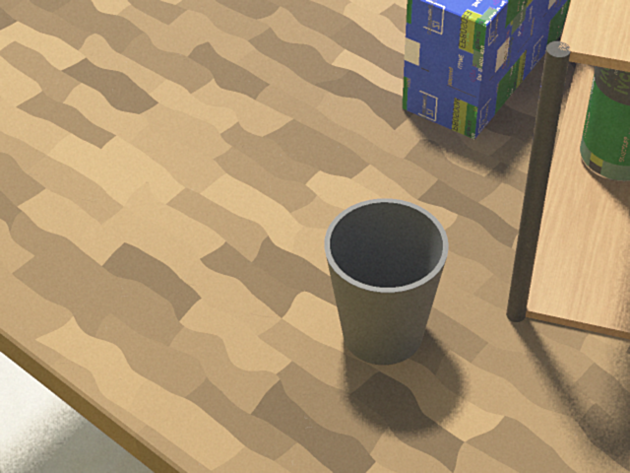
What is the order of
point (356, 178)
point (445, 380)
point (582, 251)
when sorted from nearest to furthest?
1. point (445, 380)
2. point (582, 251)
3. point (356, 178)

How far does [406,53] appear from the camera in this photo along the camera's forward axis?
0.90 m

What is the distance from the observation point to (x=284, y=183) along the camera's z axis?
0.89m

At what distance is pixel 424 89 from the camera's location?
2.990ft

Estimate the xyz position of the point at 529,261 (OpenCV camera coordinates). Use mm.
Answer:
(125, 15, 768)

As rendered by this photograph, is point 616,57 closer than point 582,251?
Yes

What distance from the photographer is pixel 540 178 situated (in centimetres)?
71.6

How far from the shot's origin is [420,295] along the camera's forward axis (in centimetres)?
73.6

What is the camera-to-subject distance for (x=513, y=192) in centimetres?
88.3

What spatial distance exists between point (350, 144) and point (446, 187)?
7.6 centimetres

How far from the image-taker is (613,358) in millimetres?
793

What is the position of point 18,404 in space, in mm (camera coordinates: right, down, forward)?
(-364, 206, 1621)

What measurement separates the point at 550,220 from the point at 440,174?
0.08 metres

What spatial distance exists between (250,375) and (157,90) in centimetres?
26.3

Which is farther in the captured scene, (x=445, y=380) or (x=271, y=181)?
(x=271, y=181)

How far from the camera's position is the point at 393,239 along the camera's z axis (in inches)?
30.92

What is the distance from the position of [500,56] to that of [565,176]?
92 mm

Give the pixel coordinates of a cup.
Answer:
[385, 259]
